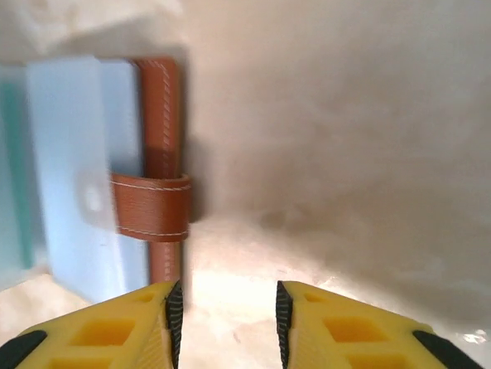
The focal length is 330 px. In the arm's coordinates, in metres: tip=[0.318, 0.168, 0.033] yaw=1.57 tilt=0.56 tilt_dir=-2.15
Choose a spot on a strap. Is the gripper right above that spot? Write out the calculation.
Strap: at (151, 206)
Spot straight below the gripper: (262, 263)
Error right in the picture ≈ -0.032 m
Error up in the picture ≈ 0.021 m
Picture right, in the arm's axes = (cos(yaw), sin(yaw)) = (cos(1.57), sin(1.57)) = (0.001, 1.000)
Picture up, in the arm's axes = (-sin(yaw), cos(yaw)) = (-1.000, 0.001)
Move = error right × picture right + error up × picture up = -0.032 × (0.001, 1.000) + 0.021 × (-1.000, 0.001) = (-0.021, -0.032) m
New position = tip + move = (0.318, 0.168) + (-0.021, -0.032) = (0.297, 0.136) m
Distance to move = √((-0.021)² + (-0.032)²) = 0.038 m
Lined up (within 0.02 m)? 0.038 ≥ 0.02, so no
